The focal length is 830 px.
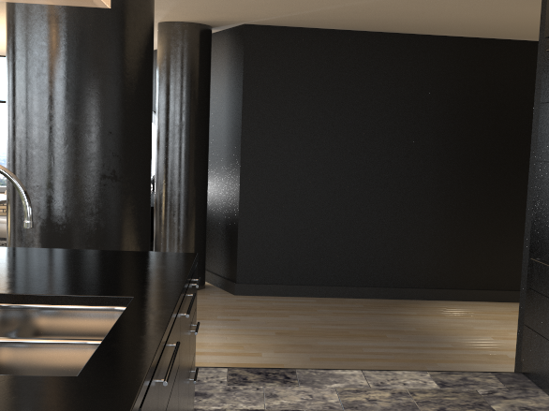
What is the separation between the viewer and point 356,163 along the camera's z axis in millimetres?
8470

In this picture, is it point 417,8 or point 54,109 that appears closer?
point 54,109

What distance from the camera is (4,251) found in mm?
3483

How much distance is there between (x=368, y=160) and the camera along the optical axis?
8.47 meters

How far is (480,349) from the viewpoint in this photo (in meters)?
6.48

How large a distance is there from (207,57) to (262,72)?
0.64 meters

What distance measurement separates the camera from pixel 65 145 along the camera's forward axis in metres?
4.54

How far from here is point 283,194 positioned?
847 centimetres

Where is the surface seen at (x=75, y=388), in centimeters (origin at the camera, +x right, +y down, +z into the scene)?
(-39, 36, 161)

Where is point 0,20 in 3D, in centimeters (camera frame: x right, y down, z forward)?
(-288, -195, 904)

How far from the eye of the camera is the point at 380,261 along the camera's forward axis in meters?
8.56

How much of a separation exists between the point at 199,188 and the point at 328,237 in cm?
143

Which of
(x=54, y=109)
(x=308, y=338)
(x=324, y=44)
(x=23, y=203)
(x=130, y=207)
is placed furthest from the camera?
(x=324, y=44)

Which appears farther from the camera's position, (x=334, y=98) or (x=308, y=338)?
(x=334, y=98)

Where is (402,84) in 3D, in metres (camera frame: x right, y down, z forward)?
(1.30, -1.23, 8.43)

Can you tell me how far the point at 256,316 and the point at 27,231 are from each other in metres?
3.26

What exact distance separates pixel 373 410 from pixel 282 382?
656 mm

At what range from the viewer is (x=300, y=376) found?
4765 mm

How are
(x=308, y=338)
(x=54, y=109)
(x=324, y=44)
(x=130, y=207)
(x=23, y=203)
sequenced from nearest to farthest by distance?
(x=23, y=203) → (x=54, y=109) → (x=130, y=207) → (x=308, y=338) → (x=324, y=44)

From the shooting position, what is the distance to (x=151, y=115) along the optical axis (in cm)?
502

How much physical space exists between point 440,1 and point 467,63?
6.54ft

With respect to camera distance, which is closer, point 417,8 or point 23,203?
point 23,203

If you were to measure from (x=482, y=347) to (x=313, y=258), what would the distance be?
7.97ft
